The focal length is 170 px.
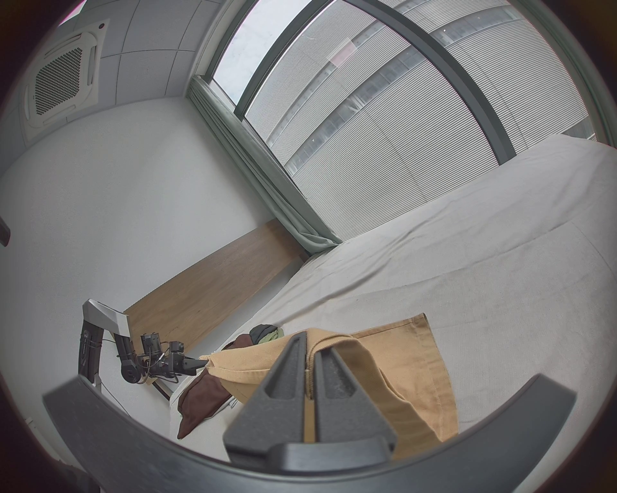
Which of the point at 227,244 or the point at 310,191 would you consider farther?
the point at 310,191

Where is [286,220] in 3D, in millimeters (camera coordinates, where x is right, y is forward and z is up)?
(-168, 1327, 219)

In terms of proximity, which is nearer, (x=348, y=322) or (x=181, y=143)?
(x=348, y=322)

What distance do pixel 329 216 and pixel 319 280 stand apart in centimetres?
64.5

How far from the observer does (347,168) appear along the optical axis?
1064mm

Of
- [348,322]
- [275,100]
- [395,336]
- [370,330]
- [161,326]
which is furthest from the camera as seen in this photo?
[275,100]

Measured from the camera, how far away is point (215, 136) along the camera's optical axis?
1.362 metres

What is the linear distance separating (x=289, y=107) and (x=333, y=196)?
80.2cm

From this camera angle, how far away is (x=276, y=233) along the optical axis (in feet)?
4.608

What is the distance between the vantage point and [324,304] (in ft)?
1.902

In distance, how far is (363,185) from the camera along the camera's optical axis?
105.9 centimetres

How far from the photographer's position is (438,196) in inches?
32.28

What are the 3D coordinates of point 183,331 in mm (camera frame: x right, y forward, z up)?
(-688, 733, -468)

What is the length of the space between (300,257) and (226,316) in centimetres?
77.6

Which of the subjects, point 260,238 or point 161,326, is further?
point 260,238

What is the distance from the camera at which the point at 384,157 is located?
0.901 m

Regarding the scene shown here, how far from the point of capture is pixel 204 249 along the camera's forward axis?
1.024m

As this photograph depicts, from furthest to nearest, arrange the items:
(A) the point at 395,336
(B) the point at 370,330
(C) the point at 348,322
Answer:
(C) the point at 348,322 → (B) the point at 370,330 → (A) the point at 395,336

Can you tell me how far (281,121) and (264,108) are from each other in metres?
0.253

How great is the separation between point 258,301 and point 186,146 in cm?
147.4

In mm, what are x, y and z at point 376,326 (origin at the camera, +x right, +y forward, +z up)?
(156, 337, -178)

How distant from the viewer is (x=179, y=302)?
0.789 meters

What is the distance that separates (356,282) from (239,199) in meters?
1.183
